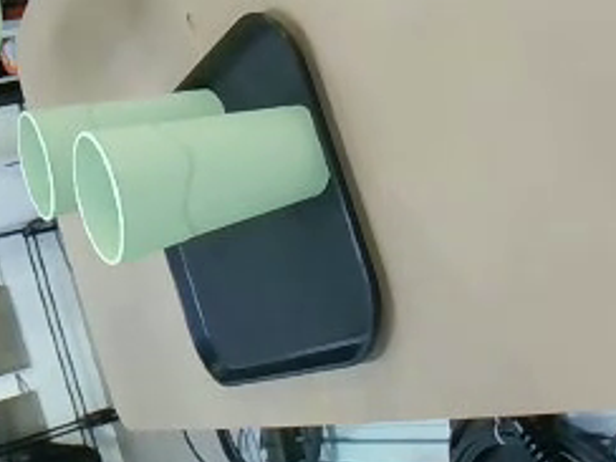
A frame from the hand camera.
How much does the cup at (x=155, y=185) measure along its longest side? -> About 167 millimetres.
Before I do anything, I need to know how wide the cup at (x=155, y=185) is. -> I'd put it at 69 millimetres.
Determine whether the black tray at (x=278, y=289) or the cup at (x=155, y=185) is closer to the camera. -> That's the cup.
